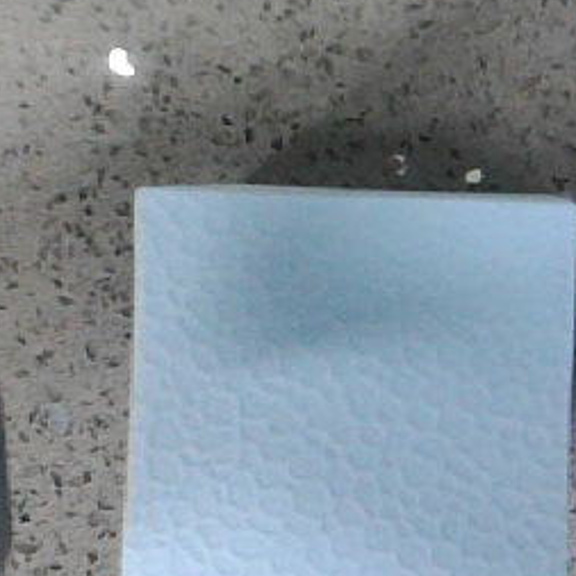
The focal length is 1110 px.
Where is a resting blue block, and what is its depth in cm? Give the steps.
Position in the image: (354, 358)
Opposite edges: (133, 410), (569, 428)
Size in pixels = sqrt((569 - 133)**2 + (428 - 410)**2) = 436 px
Real size ~ 5.8 cm
Distance from the camera = focal length * real size / size in pixels = 1110 * 5.8 / 436 = 14.8 cm
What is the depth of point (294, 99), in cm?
21.1
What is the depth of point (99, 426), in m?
0.215
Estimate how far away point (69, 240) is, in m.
0.216
